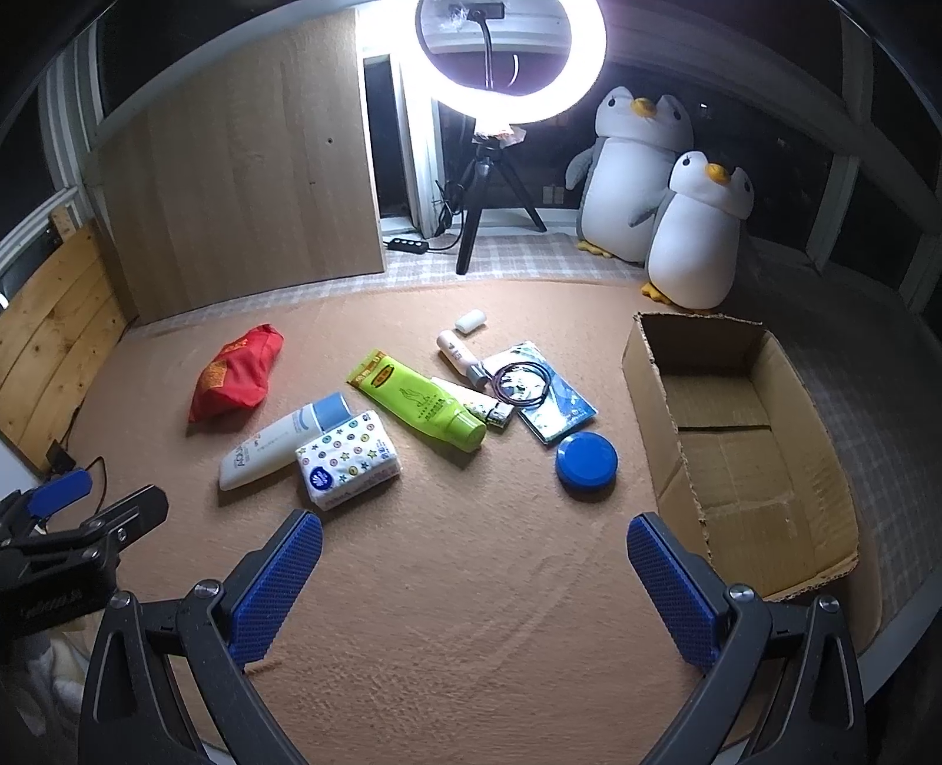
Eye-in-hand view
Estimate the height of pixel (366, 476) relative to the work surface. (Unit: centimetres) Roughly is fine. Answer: About 2 centimeters.
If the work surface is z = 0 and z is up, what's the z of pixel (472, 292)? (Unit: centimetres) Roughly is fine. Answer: About 0 centimeters.
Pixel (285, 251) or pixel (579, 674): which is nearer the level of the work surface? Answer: Pixel (579, 674).
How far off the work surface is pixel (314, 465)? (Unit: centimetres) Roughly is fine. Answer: About 3 centimeters.
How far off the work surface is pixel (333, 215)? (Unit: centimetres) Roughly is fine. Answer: About 10 centimeters.
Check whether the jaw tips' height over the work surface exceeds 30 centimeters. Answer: No.
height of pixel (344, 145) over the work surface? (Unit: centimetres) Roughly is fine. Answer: About 19 centimeters.
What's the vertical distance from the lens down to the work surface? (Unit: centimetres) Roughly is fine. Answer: About 26 centimeters.
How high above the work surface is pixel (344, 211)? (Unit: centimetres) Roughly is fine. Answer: About 10 centimeters.
